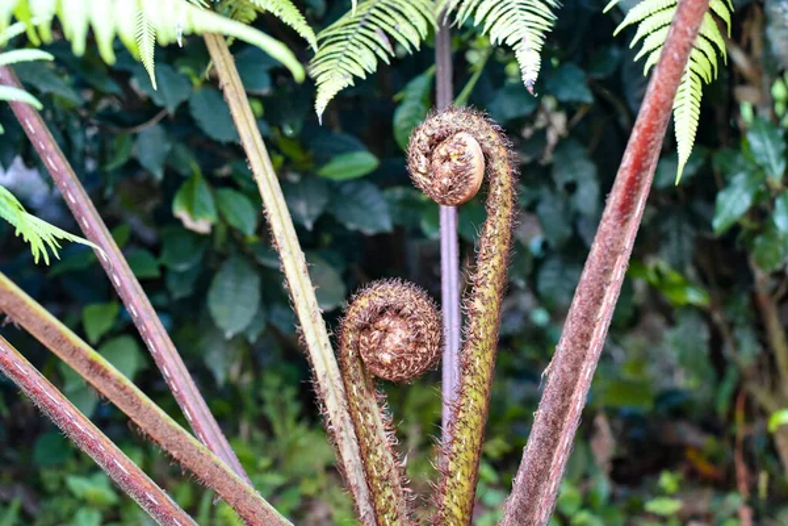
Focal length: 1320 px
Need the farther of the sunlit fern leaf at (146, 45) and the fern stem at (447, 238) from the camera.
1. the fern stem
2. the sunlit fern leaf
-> 1
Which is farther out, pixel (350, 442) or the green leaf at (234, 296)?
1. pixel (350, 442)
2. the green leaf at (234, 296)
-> 2
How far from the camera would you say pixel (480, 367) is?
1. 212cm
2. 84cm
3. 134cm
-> 2
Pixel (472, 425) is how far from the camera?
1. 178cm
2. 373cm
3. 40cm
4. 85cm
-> 4
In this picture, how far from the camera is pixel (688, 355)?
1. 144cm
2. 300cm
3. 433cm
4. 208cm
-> 1
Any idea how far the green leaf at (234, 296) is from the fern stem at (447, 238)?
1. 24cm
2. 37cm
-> 2
